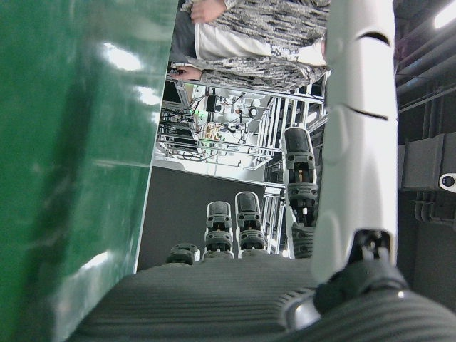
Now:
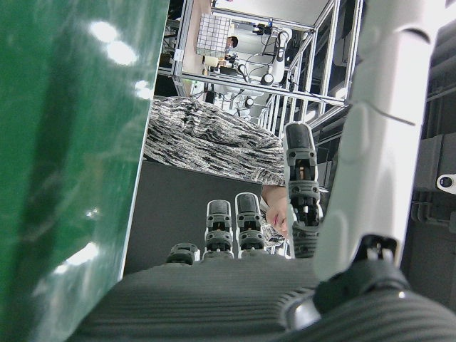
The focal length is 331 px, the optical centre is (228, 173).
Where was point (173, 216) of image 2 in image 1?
[181, 218]
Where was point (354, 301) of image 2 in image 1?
on the gripper
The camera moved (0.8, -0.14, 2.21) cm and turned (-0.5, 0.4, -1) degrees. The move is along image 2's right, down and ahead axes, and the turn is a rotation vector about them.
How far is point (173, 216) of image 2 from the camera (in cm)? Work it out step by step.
In image 1: (181, 218)
Lens distortion: small
Corrected for the turn = (181, 218) rotated by (0.5, -0.4, 1) degrees = (178, 214)
Disparity in x = 178 - 173 = 5 px, too small to triangulate
Depth by eye: about 71.7 cm
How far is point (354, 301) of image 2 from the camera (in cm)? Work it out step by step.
In image 1: it moves with the camera, so can't triangulate
Depth by eye: about 6.4 cm
